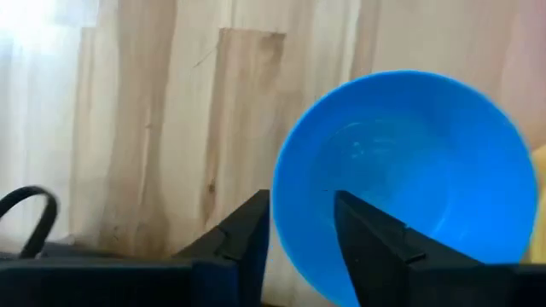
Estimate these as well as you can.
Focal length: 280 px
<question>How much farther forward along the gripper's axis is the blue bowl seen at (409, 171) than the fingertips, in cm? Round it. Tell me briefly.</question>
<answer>Close to 6 cm.</answer>
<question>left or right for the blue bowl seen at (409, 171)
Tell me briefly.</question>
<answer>Right, as far as I can tell.</answer>
